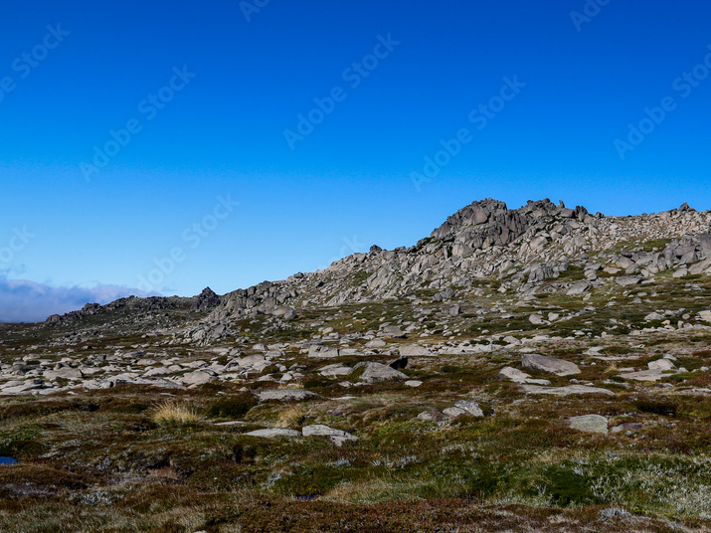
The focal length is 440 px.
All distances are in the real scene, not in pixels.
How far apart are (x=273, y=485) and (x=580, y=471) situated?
552 inches

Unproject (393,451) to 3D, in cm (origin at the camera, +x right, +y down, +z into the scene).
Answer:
(230, 1092, 2503)

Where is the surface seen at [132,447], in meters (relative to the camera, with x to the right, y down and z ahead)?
(-13.61, 11.44, 28.34)

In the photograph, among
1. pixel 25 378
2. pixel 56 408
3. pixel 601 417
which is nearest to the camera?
pixel 601 417

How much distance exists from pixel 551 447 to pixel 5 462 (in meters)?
31.6

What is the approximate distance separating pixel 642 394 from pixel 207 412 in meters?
39.7

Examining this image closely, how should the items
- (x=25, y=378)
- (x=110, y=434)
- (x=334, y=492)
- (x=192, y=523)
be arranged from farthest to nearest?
(x=25, y=378) > (x=110, y=434) > (x=334, y=492) > (x=192, y=523)

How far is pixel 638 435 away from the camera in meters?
22.8

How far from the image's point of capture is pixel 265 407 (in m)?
43.0

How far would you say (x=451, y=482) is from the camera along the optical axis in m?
19.1

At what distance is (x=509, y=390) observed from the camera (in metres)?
41.6

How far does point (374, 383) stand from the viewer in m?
53.3

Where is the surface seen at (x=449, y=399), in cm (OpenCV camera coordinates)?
(895, 1257, 3982)

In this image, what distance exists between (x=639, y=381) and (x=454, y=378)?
20341 mm

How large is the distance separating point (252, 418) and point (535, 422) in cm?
2460

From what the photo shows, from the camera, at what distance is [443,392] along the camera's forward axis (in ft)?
146

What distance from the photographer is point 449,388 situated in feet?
152

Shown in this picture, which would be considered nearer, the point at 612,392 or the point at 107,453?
the point at 107,453

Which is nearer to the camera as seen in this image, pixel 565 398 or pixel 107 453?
pixel 107 453

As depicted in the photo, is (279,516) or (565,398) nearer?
(279,516)

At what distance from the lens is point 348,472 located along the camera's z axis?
2163 cm

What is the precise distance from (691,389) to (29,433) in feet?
174

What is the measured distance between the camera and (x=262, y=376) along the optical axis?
68.0m
